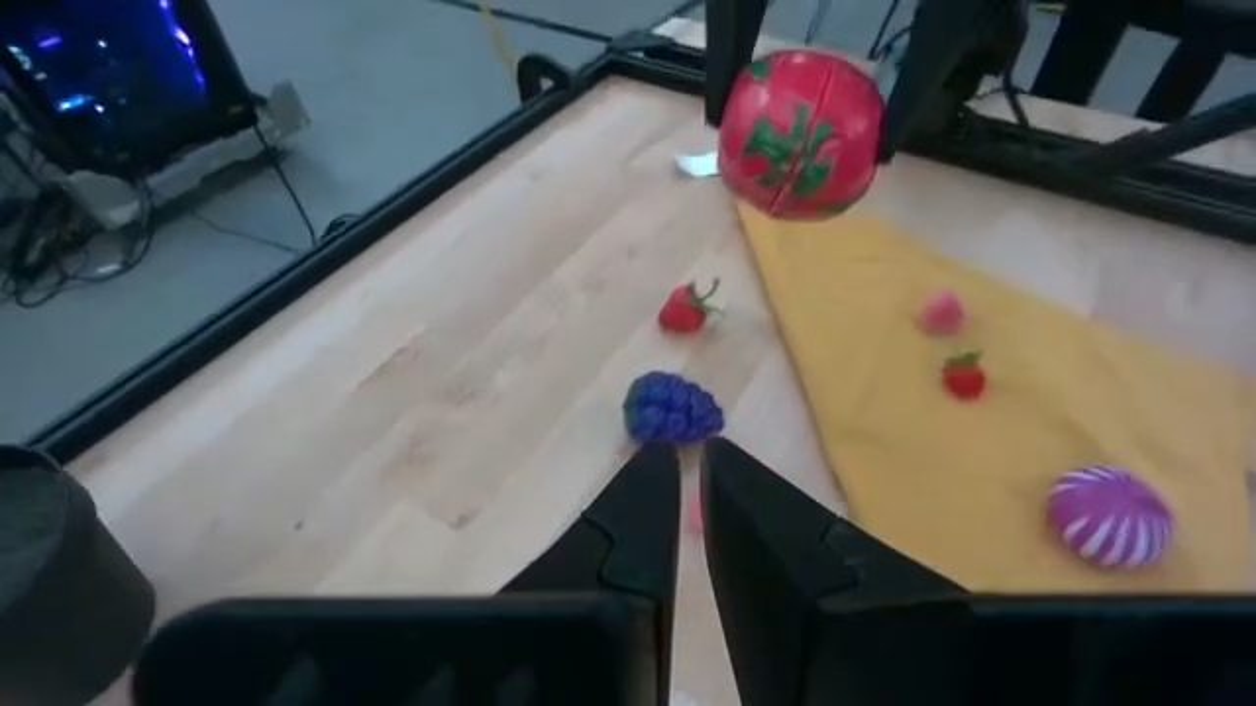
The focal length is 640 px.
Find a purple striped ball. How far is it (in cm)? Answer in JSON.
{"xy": [1109, 516], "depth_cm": 32.4}
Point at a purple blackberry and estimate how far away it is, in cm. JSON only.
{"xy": [674, 412], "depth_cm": 37.6}
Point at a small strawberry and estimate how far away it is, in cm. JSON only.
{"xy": [687, 310], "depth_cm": 46.1}
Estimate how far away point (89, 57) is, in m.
1.732
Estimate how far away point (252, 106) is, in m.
2.071
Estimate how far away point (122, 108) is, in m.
1.824
